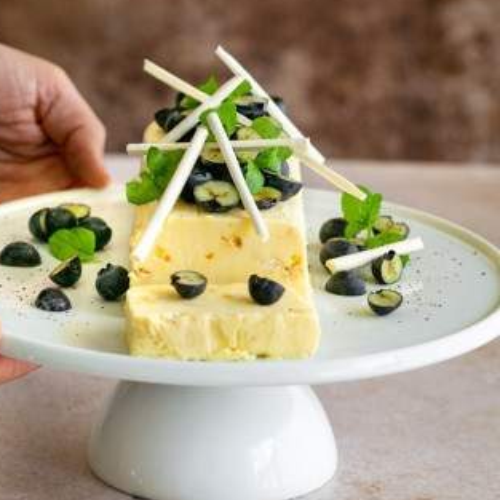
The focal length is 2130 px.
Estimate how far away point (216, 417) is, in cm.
108.8
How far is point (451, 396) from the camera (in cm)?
122.4
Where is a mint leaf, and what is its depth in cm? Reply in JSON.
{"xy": [72, 243], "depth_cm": 113.4}
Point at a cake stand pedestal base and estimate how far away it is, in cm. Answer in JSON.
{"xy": [214, 443], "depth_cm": 108.4}
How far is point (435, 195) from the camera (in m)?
1.575
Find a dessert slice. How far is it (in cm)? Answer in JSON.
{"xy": [219, 325], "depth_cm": 99.5}
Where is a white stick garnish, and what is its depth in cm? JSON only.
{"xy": [216, 146], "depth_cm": 111.5}
